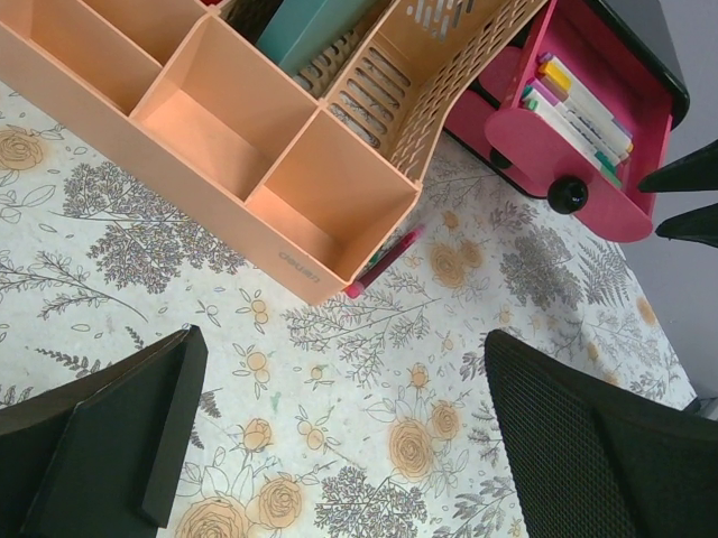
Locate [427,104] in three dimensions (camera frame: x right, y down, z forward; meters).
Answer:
(0.063, -0.151, 0.446)

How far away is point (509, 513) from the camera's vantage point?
0.365m

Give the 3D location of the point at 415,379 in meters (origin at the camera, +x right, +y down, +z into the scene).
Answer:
(0.042, 0.084, 0.365)

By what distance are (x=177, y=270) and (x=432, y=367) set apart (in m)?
0.206

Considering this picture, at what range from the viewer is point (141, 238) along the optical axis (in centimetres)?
28.6

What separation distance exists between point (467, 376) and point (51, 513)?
358 millimetres

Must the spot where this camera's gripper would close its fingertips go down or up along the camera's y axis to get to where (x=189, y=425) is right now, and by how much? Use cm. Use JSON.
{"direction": "down", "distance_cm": 2.3}

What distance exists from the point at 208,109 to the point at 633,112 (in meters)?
0.408

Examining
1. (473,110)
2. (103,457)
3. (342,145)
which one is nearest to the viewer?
(103,457)

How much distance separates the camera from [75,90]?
0.261m

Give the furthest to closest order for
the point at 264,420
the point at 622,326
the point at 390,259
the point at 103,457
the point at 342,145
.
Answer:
the point at 622,326 > the point at 390,259 > the point at 342,145 > the point at 264,420 > the point at 103,457

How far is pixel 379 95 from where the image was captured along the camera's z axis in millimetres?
482

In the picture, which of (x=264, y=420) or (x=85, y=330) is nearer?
(x=85, y=330)

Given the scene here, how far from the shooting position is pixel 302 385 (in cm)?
30.8

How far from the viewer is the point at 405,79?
524 mm

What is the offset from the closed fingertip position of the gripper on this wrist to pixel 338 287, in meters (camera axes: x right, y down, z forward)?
(-0.008, -0.008, 0.163)

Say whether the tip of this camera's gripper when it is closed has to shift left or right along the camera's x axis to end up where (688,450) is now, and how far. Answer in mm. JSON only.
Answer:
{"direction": "right", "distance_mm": 46}

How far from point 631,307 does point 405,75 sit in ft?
1.339

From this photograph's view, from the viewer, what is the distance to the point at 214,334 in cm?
28.9

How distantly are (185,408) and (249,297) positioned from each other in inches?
7.33

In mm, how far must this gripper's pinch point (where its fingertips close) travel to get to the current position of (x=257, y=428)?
160

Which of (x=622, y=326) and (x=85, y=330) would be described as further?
(x=622, y=326)

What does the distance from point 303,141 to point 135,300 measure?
0.142 m

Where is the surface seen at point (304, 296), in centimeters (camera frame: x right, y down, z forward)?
(-3.8, 1.9, 33.1)

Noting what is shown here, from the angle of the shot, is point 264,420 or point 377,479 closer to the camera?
point 264,420

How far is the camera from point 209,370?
278 millimetres

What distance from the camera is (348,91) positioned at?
17.98 inches
